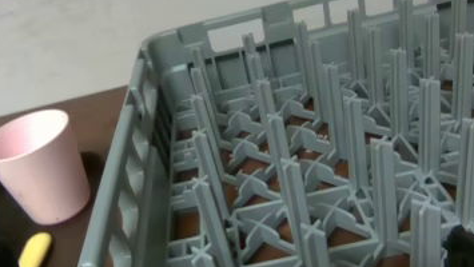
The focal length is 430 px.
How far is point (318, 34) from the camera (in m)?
0.483
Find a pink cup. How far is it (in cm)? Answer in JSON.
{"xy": [27, 156], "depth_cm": 33.9}
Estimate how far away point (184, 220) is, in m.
0.356
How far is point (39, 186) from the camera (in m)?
0.358
